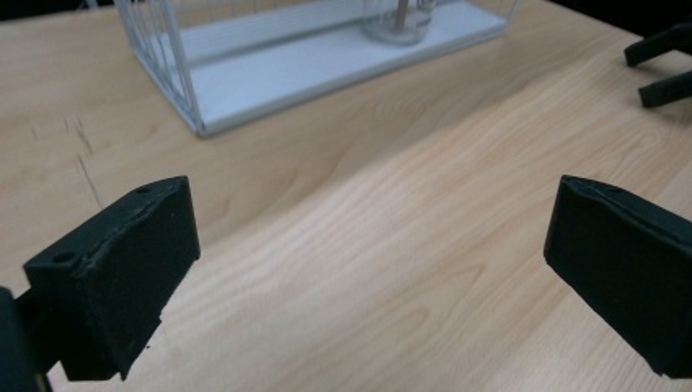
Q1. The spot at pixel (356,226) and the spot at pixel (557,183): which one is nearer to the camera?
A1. the spot at pixel (356,226)

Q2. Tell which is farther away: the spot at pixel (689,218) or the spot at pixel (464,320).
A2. the spot at pixel (689,218)

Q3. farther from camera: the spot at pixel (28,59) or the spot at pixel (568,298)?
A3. the spot at pixel (28,59)

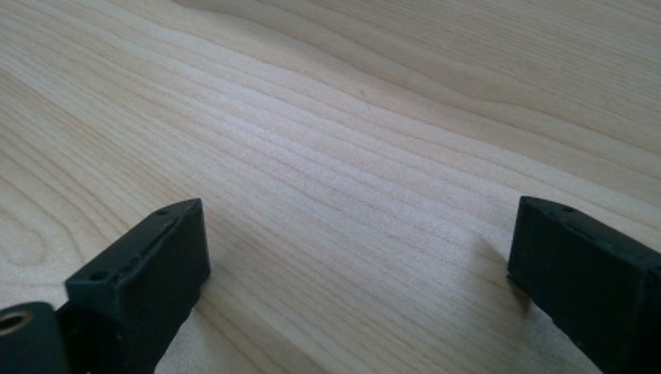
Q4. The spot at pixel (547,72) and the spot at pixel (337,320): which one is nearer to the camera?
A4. the spot at pixel (337,320)

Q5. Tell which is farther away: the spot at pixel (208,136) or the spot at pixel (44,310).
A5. the spot at pixel (208,136)

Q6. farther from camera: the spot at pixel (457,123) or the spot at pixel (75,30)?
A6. the spot at pixel (75,30)

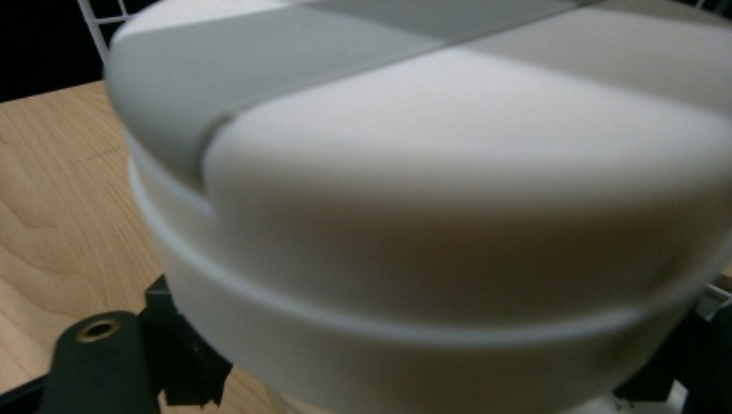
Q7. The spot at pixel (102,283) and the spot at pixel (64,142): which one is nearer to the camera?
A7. the spot at pixel (102,283)

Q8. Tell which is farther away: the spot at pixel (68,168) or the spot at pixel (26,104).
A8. the spot at pixel (26,104)

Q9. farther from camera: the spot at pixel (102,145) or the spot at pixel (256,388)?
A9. the spot at pixel (102,145)

